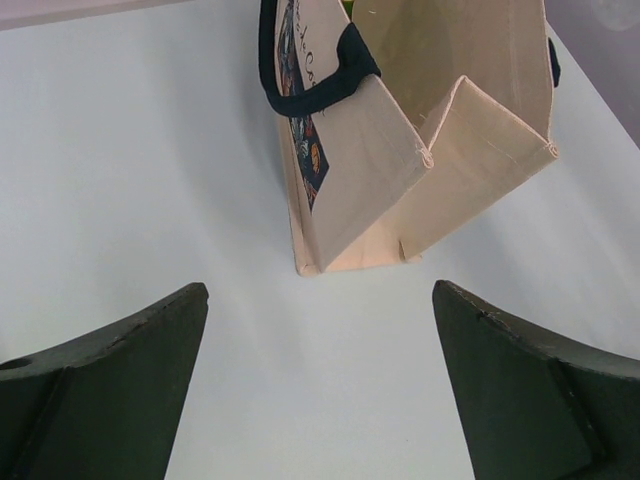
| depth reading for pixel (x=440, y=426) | 412 millimetres. |
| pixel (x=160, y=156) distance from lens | 435 millimetres. |
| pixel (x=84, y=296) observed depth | 374 millimetres. |
